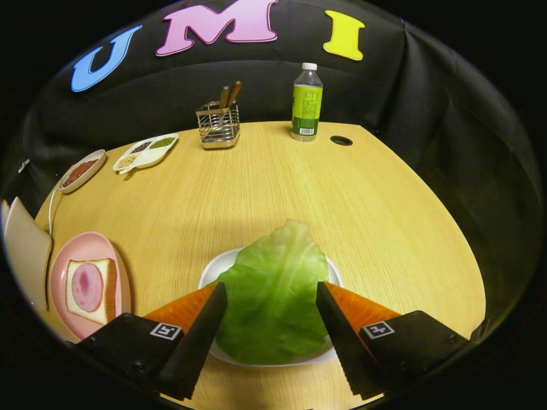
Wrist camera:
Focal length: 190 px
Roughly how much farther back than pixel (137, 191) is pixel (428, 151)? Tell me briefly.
229 millimeters, approximately.
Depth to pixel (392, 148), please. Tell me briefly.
Somewhere near 638 millimeters.
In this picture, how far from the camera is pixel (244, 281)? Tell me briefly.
141 millimeters, roughly.
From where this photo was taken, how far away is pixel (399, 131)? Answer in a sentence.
It's about 575 millimeters away.
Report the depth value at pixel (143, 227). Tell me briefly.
About 210 millimeters from the camera.
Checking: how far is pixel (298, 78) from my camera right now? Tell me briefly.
287 millimeters or so.
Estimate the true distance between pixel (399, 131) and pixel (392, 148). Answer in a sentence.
The distance is about 94 millimeters.
